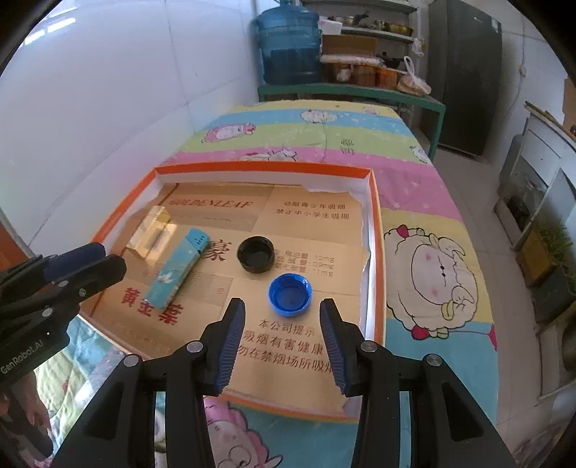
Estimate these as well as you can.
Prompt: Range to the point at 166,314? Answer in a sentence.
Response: The point at 166,314 lies at roughly 16.2 centimetres from the camera.

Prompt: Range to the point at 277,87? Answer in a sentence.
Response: The point at 277,87 lies at roughly 76.3 centimetres from the camera.

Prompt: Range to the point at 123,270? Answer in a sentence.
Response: The point at 123,270 lies at roughly 11.9 centimetres from the camera.

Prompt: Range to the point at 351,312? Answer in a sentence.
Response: The point at 351,312 lies at roughly 15.3 centimetres from the camera.

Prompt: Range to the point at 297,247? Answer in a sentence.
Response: The point at 297,247 lies at roughly 19.3 centimetres from the camera.

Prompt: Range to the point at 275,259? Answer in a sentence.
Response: The point at 275,259 lies at roughly 18.6 centimetres from the camera.

